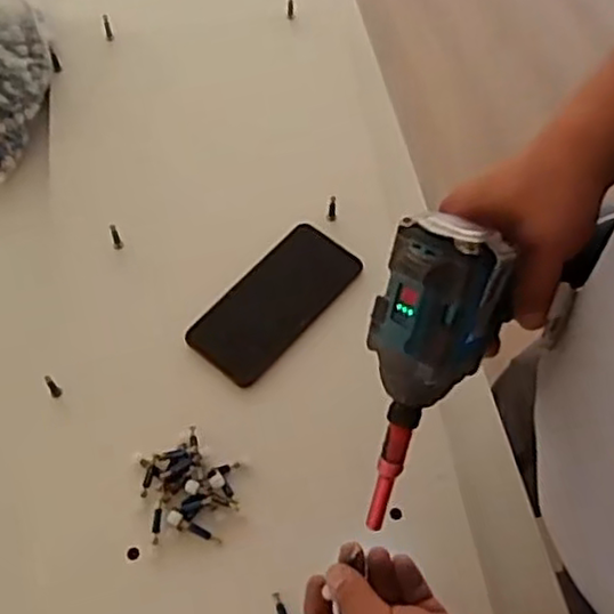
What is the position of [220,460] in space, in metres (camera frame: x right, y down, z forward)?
(-0.072, 0.125, 0.620)

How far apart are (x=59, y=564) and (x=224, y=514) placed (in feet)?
0.816

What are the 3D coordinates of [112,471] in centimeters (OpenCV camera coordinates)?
(-20.7, 17.4, 79.4)

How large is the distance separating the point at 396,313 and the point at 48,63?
22.82 inches

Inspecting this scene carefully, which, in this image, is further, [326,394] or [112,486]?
[112,486]

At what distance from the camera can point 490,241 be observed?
0.423 metres

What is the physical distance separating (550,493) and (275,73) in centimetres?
62.8

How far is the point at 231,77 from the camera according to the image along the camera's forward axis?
2.958ft

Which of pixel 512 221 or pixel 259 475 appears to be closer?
pixel 512 221

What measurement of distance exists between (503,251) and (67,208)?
572 mm

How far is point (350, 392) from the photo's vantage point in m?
0.658

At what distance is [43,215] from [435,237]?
55.8 centimetres

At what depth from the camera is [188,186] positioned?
0.880 m

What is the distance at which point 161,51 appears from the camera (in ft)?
2.921

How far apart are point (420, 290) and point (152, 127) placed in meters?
0.560

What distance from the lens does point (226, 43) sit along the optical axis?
35.47 inches

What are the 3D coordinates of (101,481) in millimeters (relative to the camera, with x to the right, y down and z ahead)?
(-218, 182, 790)

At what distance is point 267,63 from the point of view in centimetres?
90.6

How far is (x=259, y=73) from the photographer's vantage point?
905 millimetres

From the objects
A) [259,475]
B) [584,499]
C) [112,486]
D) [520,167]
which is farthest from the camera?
[112,486]

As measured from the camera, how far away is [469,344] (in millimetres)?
436

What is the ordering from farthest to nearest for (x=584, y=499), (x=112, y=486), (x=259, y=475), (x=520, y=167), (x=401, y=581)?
(x=112, y=486)
(x=259, y=475)
(x=401, y=581)
(x=520, y=167)
(x=584, y=499)

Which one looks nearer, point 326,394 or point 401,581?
point 401,581
